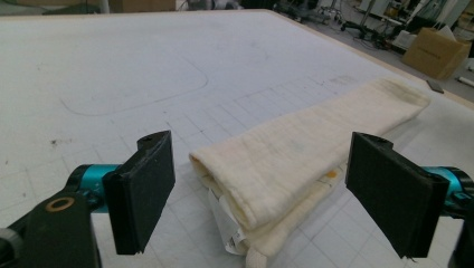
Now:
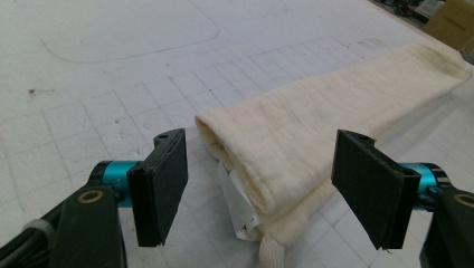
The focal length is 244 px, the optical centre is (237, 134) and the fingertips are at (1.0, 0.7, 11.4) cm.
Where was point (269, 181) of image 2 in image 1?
[250, 202]
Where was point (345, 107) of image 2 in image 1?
[317, 138]
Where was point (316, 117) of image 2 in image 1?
[292, 148]
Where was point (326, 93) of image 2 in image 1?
[301, 126]
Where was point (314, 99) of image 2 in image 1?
[290, 133]
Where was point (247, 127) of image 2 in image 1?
[232, 160]
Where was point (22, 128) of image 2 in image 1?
[47, 173]
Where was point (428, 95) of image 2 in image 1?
[389, 122]
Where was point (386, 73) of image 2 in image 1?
[354, 105]
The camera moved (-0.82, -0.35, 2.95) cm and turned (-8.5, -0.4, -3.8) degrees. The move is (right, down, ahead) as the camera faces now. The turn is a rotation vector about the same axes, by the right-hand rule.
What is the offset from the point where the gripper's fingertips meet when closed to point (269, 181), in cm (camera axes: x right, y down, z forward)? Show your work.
Match in image 1: (250, 202)
Lens distortion: small
Corrected for the turn = (250, 202) rotated by (8.5, 0.4, 3.8) degrees = (248, 165)
Shift in x = 248 - 269 = -21 px
Pixels from centre = 248 - 237 = 11 px
Depth = (focal length * move right - pixels from centre * move ahead) / shift = (244 * (-0.82) - 11 * 2.95) / (-21) = (-200.08 - 32.45) / (-21) = -232.53 / (-21) = 11.1 cm
Right of the camera = (x - centre x) * depth / focal length = (269 - 237) * 11.1 / 244 = 1.5 cm
Down from the camera = (y - centre y) * depth / focal length = (181 - 134) * 11.1 / 244 = 2.1 cm
From the fingertips = (right, down, depth) - fingertips = (1.5, 2.1, 11.1) - (1.0, 0.7, 11.4) = (0.5, 1.4, -0.3) cm
Between the fingers? maybe
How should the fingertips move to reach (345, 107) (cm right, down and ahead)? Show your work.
Match in image 1: (317, 138)
Lens distortion: small
Corrected for the turn = (317, 138) rotated by (8.5, 0.4, 3.8) degrees = (320, 107)
Shift in x = 320 - 345 = -25 px
Pixels from centre = 320 - 237 = 83 px
Depth = (focal length * move right - pixels from centre * move ahead) / shift = (244 * (-0.82) - 83 * 2.95) / (-25) = (-200.08 - 244.85) / (-25) = -444.93 / (-25) = 17.8 cm
Right of the camera = (x - centre x) * depth / focal length = (345 - 237) * 17.8 / 244 = 7.9 cm
Down from the camera = (y - centre y) * depth / focal length = (107 - 134) * 17.8 / 244 = -2.0 cm
From the fingertips = (right, down, depth) - fingertips = (7.9, -2.0, 17.8) - (1.0, 0.7, 11.4) = (6.9, -2.7, 6.4) cm
Between the fingers? no
